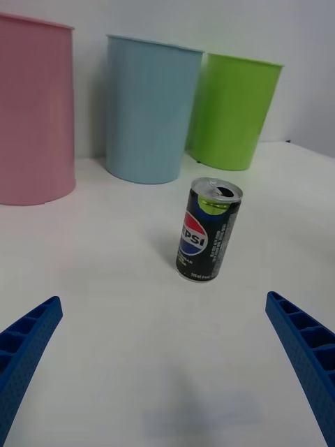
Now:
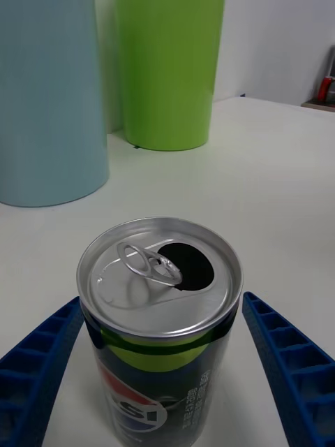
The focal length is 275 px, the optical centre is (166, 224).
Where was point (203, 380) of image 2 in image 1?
[223, 229]
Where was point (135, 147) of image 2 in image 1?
[197, 162]
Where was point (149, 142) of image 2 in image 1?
[208, 160]
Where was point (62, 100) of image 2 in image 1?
[169, 125]
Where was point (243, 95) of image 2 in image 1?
[288, 141]
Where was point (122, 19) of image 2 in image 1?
[209, 80]
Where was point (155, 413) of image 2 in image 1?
[203, 240]
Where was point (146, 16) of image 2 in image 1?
[225, 82]
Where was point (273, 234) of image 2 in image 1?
[276, 225]
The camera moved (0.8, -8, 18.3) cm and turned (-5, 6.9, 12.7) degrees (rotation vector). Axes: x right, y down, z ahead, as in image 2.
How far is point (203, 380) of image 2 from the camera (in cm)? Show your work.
Match in image 1: (223, 229)
Lens distortion: small
With the camera's turn undone = (223, 229) rotated by (5, -6.9, -12.7) degrees = (187, 196)
Parallax in y = 196 − 380 = -184 px
Pixels from centre = 196 − 224 = -28 px
Depth = (focal length × move down − pixels from centre × move ahead) ÷ parallax = (275 × (-8) − (-28) × 18.3) ÷ (-184) = (-2200 − (-512.4)) ÷ (-184) = -1687.6 ÷ (-184) = 9.2 cm
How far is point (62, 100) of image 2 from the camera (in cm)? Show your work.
Match in image 1: (169, 125)
Lens distortion: small
With the camera's turn undone = (169, 125) rotated by (5, -6.9, -12.7) degrees = (110, 101)
Parallax in x = 110 − 62 = 48 px
Pixels from centre = 110 − 166 = -56 px
Depth = (focal length × move right − pixels from centre × move ahead) ÷ parallax = (275 × 0.8 − (-56) × 18.3) ÷ 48 = (220 − (-1024.8)) ÷ 48 = 1244.8 ÷ 48 = 25.9 cm
